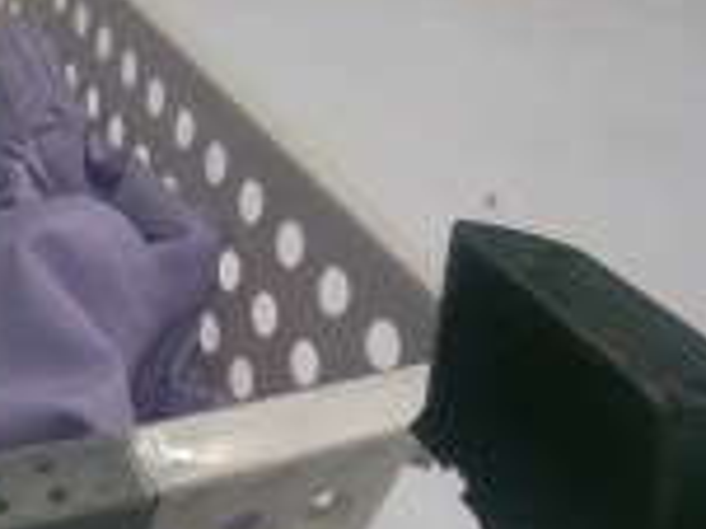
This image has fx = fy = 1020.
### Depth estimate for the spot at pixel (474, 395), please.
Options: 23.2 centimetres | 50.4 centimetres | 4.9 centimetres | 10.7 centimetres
10.7 centimetres

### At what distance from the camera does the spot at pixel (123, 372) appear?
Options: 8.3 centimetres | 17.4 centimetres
17.4 centimetres

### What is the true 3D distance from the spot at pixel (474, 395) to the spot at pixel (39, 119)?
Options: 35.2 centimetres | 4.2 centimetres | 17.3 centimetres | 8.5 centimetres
17.3 centimetres

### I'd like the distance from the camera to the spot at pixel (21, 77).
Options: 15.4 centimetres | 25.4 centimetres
25.4 centimetres

